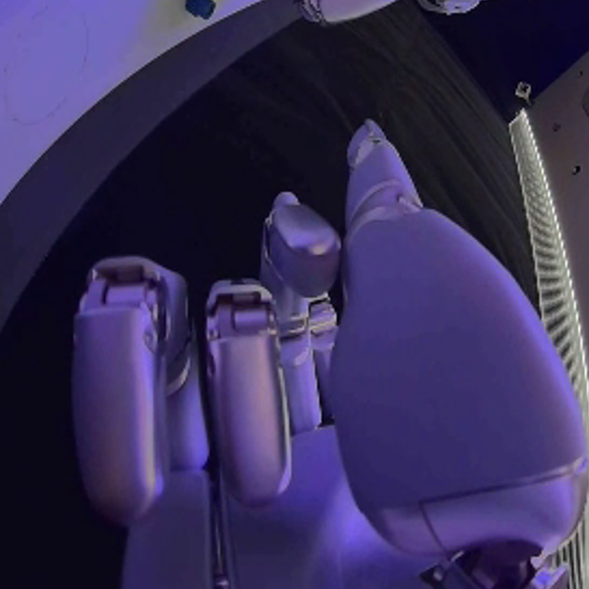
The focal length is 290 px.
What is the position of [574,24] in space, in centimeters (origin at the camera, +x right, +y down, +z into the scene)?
(250.6, -202.0, 133.0)

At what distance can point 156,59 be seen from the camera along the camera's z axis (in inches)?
9.60

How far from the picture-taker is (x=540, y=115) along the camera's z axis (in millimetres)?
1820

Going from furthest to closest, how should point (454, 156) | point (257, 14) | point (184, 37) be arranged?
point (454, 156) → point (257, 14) → point (184, 37)

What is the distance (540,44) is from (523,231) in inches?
64.07

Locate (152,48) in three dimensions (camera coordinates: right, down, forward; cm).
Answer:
(-13.6, -16.3, 20.9)

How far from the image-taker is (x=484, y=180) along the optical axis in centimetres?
142.4

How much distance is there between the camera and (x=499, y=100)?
2.070 m

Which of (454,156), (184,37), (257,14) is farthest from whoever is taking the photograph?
(454,156)

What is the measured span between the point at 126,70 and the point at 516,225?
2162 mm

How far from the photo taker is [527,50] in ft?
5.526

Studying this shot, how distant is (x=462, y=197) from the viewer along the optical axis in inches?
47.25

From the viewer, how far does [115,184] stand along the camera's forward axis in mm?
287

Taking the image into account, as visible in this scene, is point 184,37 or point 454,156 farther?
point 454,156

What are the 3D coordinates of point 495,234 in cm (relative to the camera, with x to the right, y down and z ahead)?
(109.3, -25.1, 132.4)

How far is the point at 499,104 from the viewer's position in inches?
82.71

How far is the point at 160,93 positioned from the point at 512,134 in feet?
10.112

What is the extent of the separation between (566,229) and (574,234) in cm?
8.2

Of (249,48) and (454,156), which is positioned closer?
(249,48)

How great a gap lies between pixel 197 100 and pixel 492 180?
6.069 feet

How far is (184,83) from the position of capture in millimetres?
320

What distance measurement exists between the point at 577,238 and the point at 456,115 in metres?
1.097
